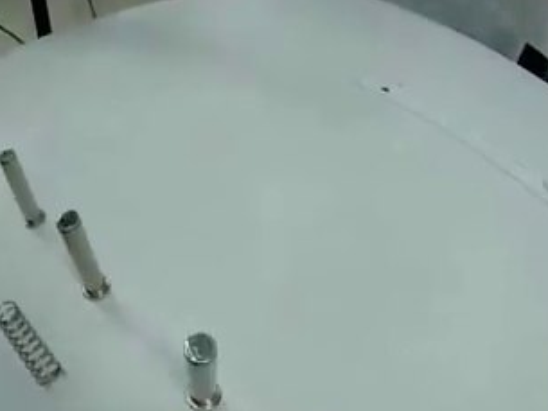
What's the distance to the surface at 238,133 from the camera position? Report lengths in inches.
Looks like 12.7 inches.
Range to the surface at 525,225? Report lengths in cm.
Somewhere near 29.8 centimetres.
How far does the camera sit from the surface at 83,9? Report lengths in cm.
Roughly 279.3 centimetres from the viewpoint.
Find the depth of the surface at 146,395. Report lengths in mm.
Maybe 155 millimetres.
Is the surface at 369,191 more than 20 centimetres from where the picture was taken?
yep
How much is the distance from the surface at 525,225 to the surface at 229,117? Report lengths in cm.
It comes to 29.0 centimetres.
